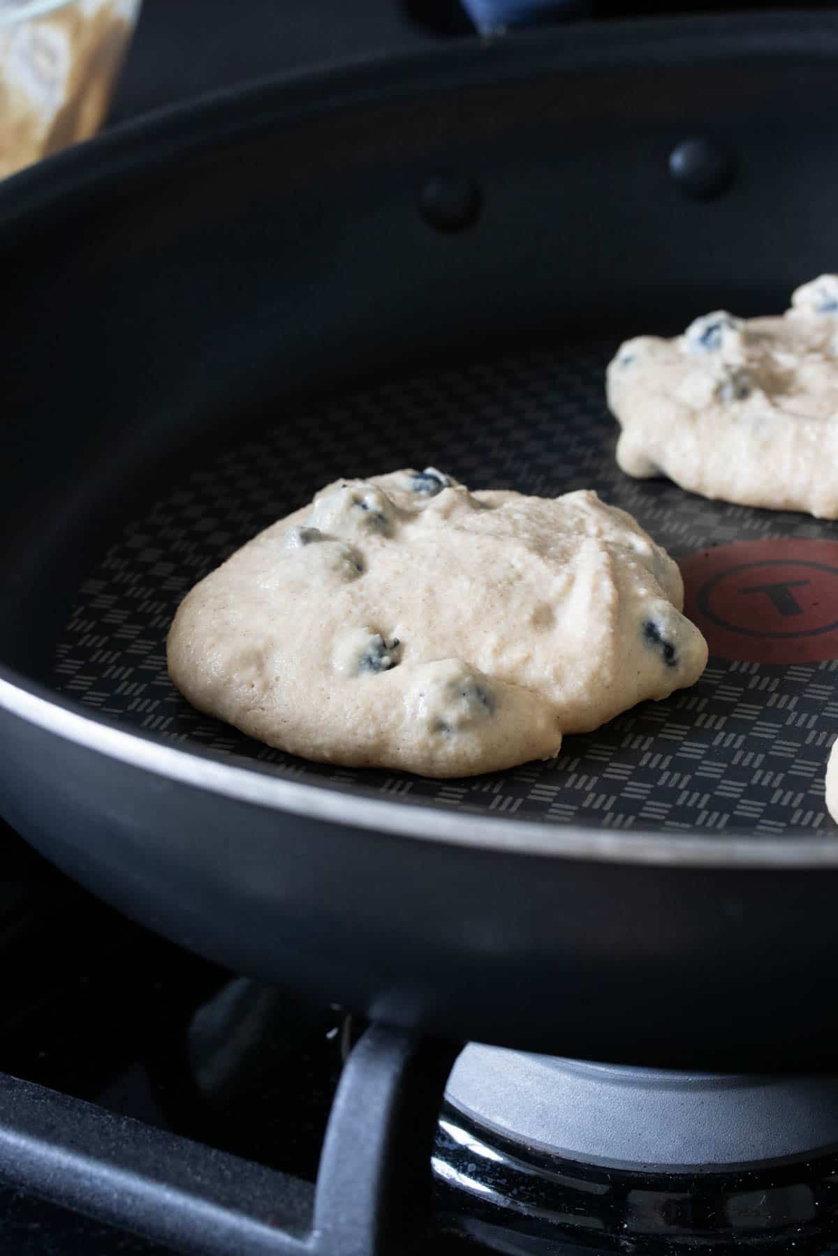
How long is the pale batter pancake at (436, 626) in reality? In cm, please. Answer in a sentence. The actual length of the pale batter pancake at (436, 626) is close to 8.9 centimetres.
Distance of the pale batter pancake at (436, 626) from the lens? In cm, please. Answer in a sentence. From where the picture was taken, the pale batter pancake at (436, 626) is about 39.9 centimetres away.
